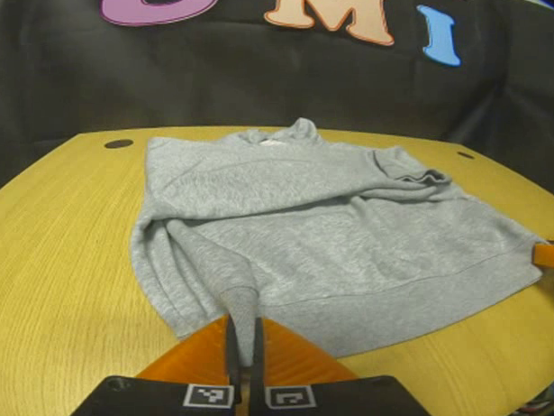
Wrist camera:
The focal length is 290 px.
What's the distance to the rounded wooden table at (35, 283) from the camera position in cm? 14.8 cm, roughly.
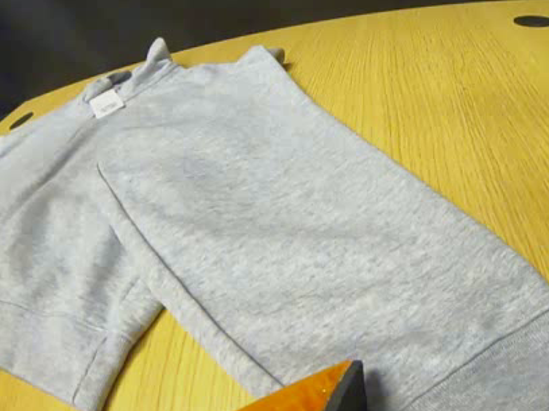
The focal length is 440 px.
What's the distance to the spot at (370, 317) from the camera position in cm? 18.3 cm, roughly.
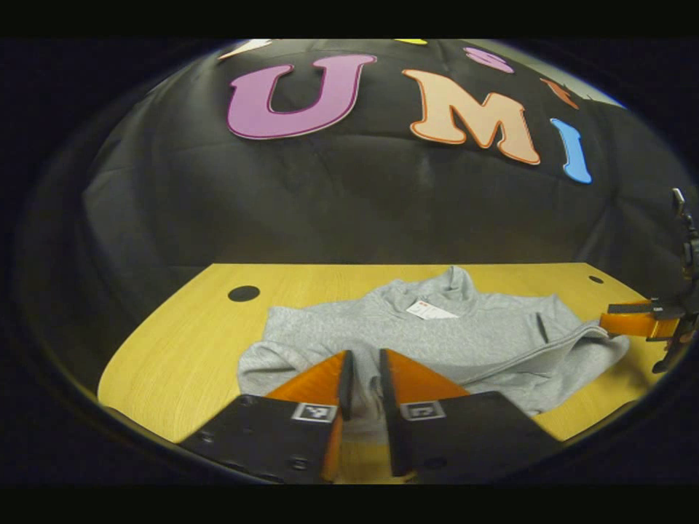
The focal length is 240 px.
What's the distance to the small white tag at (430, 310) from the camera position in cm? 29.3 cm, roughly.
